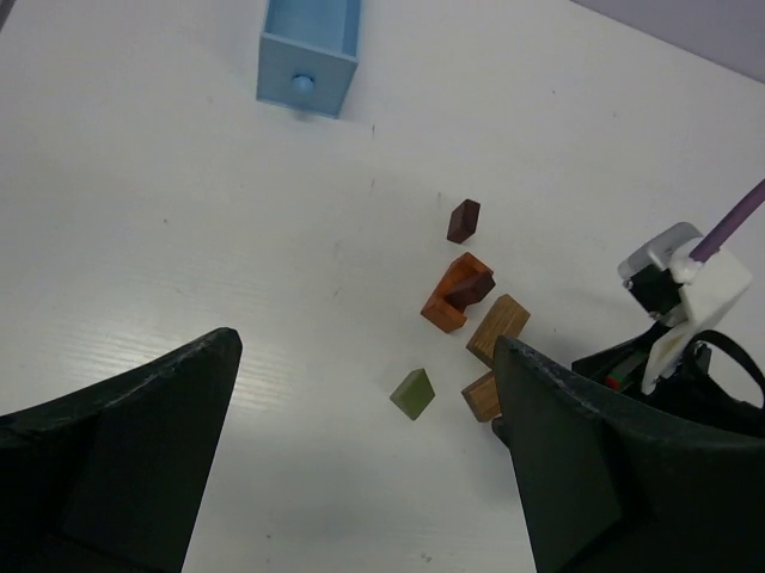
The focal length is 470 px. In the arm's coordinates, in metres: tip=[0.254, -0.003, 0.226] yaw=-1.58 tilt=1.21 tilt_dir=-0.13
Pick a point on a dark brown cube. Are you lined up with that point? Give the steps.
Dark brown cube: pixel (463, 223)
Going straight down, the gripper lands at: (284, 397)
Offset right in the picture ≈ 0.135 m
Offset up in the picture ≈ 0.147 m
Picture right, in the arm's axes = (cos(yaw), sin(yaw)) = (cos(-1.58), sin(-1.58)) = (-0.009, -1.000)
Picture up, in the arm's axes = (-sin(yaw), cos(yaw)) = (1.000, -0.009)
Move = offset right * picture right + offset up * picture up = 0.135 * (-0.009, -1.000) + 0.147 * (1.000, -0.009) = (0.146, -0.136) m
Goal = tip + move = (0.254, -0.003) + (0.146, -0.136) = (0.400, -0.139) m
Length of the move = sqrt(0.146^2 + (-0.136)^2) = 0.200 m
Lined up (within 0.02 m)? 0.200 >= 0.02, so no
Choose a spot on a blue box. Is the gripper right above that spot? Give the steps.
Blue box: pixel (312, 72)
Going straight down, the gripper lands at: (284, 397)
Offset right in the picture ≈ -0.003 m
Offset up in the picture ≈ 0.244 m
Picture right, in the arm's axes = (cos(yaw), sin(yaw)) = (cos(-1.58), sin(-1.58)) = (-0.009, -1.000)
Picture up, in the arm's axes = (-sin(yaw), cos(yaw)) = (1.000, -0.009)
Move = offset right * picture right + offset up * picture up = -0.003 * (-0.009, -1.000) + 0.244 * (1.000, -0.009) = (0.244, 0.001) m
Goal = tip + move = (0.254, -0.003) + (0.244, 0.001) = (0.498, -0.002) m
Length of the move = sqrt(0.244^2 + 0.001^2) = 0.244 m
Lined up (within 0.02 m)? 0.244 >= 0.02, so no
